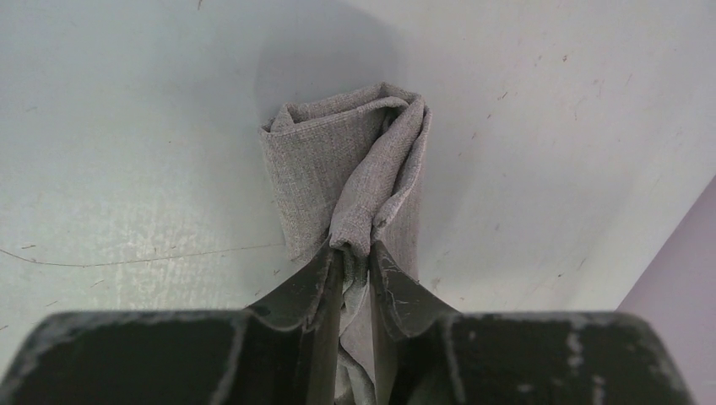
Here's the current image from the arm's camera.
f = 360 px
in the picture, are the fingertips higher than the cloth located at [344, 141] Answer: no
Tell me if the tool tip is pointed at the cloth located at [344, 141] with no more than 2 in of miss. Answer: yes
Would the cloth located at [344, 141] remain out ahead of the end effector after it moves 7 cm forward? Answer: no
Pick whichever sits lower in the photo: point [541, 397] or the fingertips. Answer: point [541, 397]
